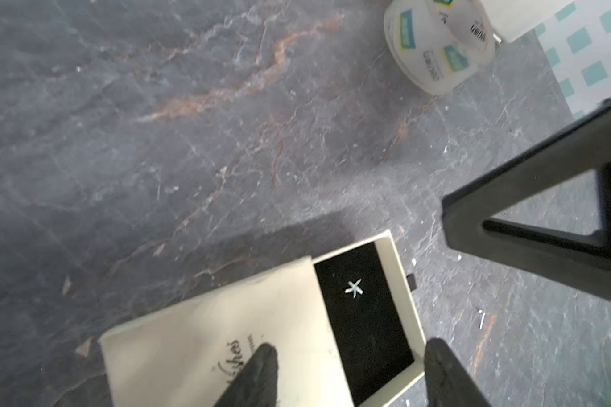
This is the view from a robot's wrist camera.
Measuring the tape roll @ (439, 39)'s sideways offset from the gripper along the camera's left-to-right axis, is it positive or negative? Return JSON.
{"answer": "positive"}

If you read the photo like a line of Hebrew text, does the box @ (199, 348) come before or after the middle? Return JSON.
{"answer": "after"}

